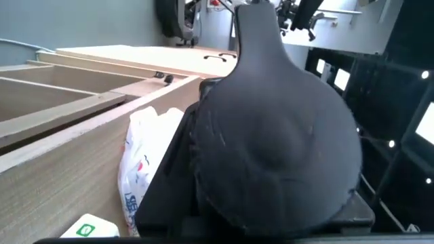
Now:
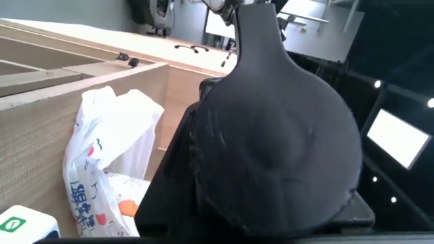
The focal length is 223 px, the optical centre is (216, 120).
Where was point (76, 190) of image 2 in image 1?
[129, 200]
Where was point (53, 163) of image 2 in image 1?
[110, 177]
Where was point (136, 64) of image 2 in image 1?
[171, 80]
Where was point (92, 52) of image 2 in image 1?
[133, 71]
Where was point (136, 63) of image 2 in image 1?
[171, 79]
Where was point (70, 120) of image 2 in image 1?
[122, 140]
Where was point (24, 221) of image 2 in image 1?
[94, 227]
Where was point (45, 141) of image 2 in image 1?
[104, 160]
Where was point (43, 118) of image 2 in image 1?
[102, 141]
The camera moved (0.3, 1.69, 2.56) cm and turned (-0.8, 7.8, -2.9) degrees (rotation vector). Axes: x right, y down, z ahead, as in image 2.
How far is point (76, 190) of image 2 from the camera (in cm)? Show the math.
In image 1: (129, 200)
Lens distortion: small
With the camera's turn undone = (129, 200) rotated by (0.8, -7.8, 2.9) degrees = (88, 196)
Disparity in x = 88 - 76 = 12 px
Pixels from centre = 88 - 216 = -128 px
Depth = (focal length * move right - pixels from centre * move ahead) / disparity = (223 * 0.3 - (-128) * 2.56) / 12 = (66.9 - (-327.68)) / 12 = 394.58 / 12 = 32.9 cm
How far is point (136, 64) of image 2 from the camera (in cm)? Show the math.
In image 1: (171, 80)
Lens distortion: small
With the camera's turn undone = (171, 80) rotated by (0.8, -7.8, 2.9) degrees = (140, 72)
Disparity in y = 72 - 64 = 8 px, too small to triangulate
Depth ≈ 59.4 cm
